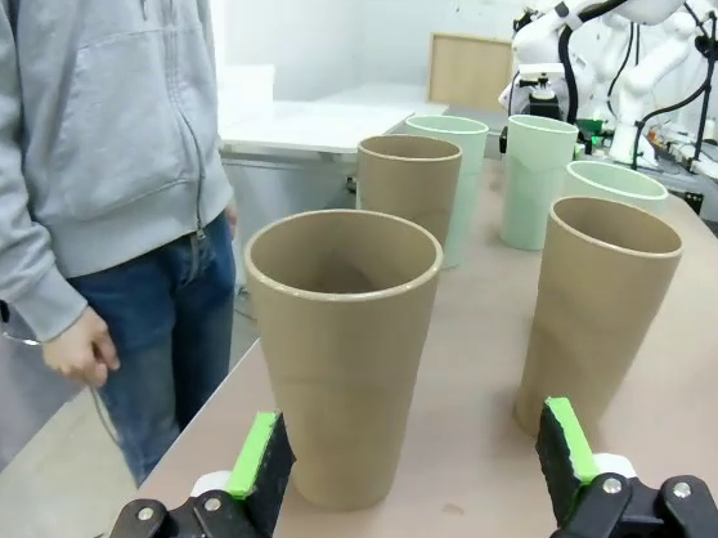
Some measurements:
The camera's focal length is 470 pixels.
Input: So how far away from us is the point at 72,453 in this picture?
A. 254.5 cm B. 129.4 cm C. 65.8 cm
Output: B. 129.4 cm
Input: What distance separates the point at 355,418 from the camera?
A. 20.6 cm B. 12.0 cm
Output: A. 20.6 cm
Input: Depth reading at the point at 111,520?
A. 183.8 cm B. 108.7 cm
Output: B. 108.7 cm
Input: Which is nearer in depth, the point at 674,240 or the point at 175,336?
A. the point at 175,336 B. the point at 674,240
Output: B. the point at 674,240
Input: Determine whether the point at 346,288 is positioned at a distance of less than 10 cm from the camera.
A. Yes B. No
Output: B. No
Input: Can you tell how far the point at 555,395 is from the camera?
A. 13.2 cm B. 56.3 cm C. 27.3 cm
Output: C. 27.3 cm
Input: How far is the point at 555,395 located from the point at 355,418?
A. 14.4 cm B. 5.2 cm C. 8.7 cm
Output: A. 14.4 cm
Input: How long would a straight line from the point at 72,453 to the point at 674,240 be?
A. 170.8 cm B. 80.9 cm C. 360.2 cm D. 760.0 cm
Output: A. 170.8 cm
